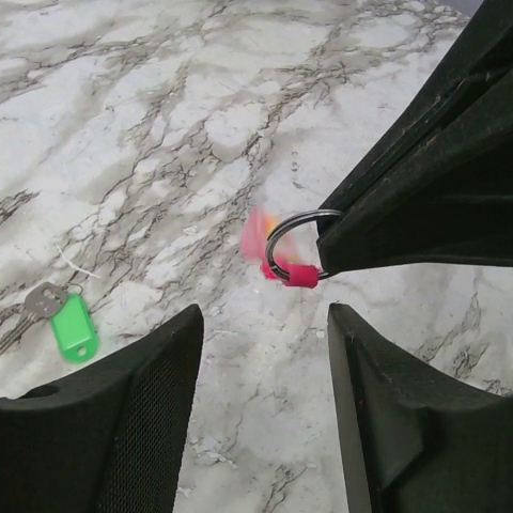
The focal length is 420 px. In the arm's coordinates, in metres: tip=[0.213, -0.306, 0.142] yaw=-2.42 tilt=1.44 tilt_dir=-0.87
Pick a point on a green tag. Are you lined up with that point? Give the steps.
Green tag: pixel (72, 325)
Going straight down, the gripper lands at: (241, 404)
Gap right in the image ≈ -0.108 m
Gap up in the image ≈ 0.043 m
Image right, in the arm's axes = (cos(yaw), sin(yaw)) = (cos(-2.42), sin(-2.42)) = (-0.751, -0.661)
Image up, in the arm's axes = (-sin(yaw), cos(yaw)) = (0.661, -0.751)
Move = gap right × image right + gap up × image up = -0.108 × (-0.751, -0.661) + 0.043 × (0.661, -0.751) = (0.110, 0.039) m
Goal = tip + move = (0.213, -0.306) + (0.110, 0.039) = (0.323, -0.267) m
Length of the move = √(0.110² + 0.039²) = 0.117 m
Lined up (within 0.02 m)? 0.117 ≥ 0.02, so no
